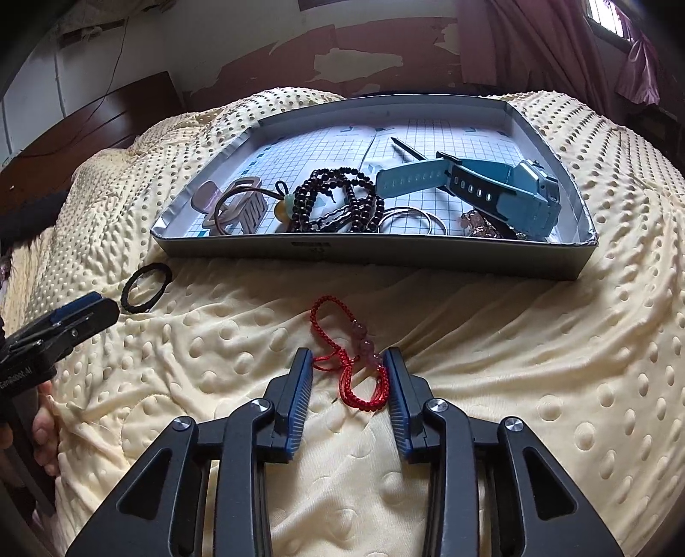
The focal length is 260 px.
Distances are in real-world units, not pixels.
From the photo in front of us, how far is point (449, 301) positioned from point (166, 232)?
0.838 feet

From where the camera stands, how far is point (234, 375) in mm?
116

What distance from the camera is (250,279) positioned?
0.16 meters

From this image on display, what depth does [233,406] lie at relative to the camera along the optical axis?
103 millimetres

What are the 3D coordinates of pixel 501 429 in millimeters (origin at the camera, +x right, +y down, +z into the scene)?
(49, 44, 63)

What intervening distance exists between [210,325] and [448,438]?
0.429 ft

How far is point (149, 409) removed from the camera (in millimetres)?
101

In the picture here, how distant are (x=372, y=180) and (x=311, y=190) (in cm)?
5.6

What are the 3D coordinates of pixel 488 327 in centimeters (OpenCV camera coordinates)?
(6.4, 1.7, 10.4)

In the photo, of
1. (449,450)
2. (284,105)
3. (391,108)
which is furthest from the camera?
(284,105)

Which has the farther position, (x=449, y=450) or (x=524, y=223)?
(x=524, y=223)

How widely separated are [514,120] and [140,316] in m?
0.41

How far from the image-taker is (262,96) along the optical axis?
43.9 centimetres

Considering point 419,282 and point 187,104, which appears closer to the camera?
point 419,282

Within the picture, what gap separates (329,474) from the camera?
77 millimetres

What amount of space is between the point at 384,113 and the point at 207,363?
0.32 m

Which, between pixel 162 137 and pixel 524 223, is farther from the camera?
pixel 162 137

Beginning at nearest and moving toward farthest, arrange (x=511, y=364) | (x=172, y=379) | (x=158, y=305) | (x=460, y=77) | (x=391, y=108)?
(x=511, y=364)
(x=172, y=379)
(x=158, y=305)
(x=391, y=108)
(x=460, y=77)

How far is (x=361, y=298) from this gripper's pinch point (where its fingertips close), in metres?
0.03

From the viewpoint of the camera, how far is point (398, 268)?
141mm

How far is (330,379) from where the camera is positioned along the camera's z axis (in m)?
0.11

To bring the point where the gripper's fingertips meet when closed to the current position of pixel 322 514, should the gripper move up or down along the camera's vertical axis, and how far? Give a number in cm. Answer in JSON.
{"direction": "down", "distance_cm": 4.3}

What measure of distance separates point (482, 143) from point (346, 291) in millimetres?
216

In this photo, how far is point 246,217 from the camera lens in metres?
0.19

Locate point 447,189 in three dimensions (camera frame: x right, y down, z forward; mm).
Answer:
(65, -63, 149)

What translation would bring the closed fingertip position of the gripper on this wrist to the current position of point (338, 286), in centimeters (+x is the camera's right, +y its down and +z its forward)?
(-0.4, -3.8, 1.3)

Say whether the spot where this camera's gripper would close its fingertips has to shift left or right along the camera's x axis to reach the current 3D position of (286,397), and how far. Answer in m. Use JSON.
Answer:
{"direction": "left", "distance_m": 0.021}
